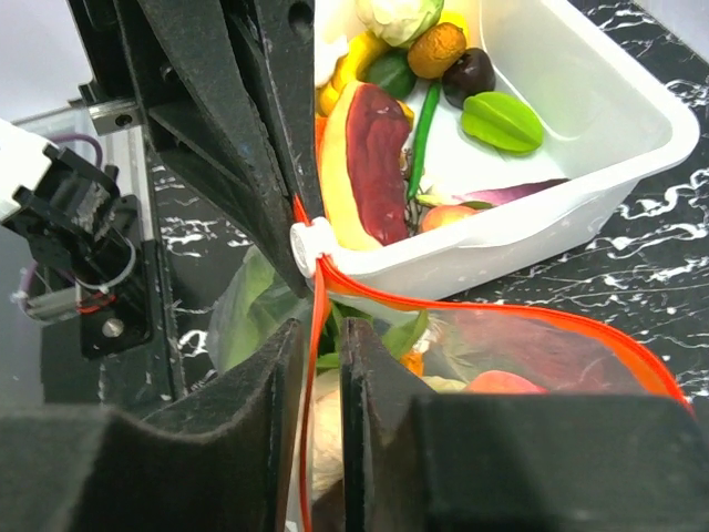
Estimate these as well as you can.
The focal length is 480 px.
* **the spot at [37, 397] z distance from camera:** 44 cm
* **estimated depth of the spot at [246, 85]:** 14 cm
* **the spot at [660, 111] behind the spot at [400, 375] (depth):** 28 cm
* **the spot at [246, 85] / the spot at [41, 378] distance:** 44 cm
